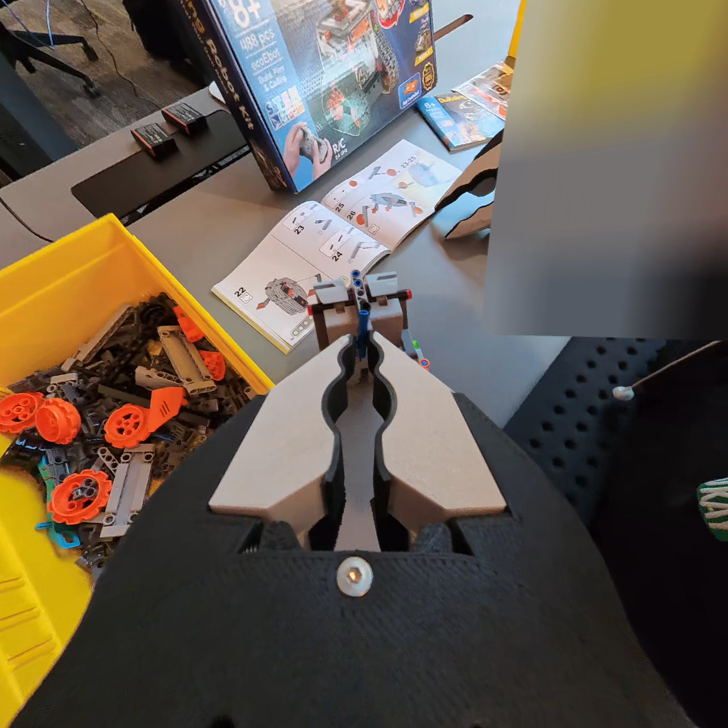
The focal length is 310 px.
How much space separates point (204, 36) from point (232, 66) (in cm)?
3.4

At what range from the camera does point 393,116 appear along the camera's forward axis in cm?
44.6

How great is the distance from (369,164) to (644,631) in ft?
1.84

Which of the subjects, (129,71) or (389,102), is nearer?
(389,102)

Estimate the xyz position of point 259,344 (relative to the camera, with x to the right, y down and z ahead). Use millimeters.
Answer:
(-114, -22, 333)

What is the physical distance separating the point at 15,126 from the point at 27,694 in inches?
63.29

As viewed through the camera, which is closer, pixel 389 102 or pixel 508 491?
pixel 508 491

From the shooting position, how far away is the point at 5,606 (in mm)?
188

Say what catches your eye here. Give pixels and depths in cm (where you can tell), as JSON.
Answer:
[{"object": "yellow bin", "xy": [79, 268], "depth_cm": 27.0}, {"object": "blue kit box", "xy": [323, 79], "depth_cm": 35.4}, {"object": "booklet", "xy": [334, 236], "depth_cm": 36.5}, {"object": "thin blue pin", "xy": [362, 329]}]

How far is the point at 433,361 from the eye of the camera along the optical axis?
0.33m

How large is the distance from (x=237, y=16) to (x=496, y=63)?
49.9cm

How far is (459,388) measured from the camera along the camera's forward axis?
1.045 feet

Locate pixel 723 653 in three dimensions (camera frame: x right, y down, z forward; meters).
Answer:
(0.204, 0.164, 0.173)

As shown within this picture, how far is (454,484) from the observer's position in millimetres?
69

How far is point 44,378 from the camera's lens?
28.8cm

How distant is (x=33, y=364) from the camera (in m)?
0.29

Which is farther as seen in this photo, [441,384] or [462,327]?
[462,327]

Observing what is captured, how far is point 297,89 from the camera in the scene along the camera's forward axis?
0.34 metres
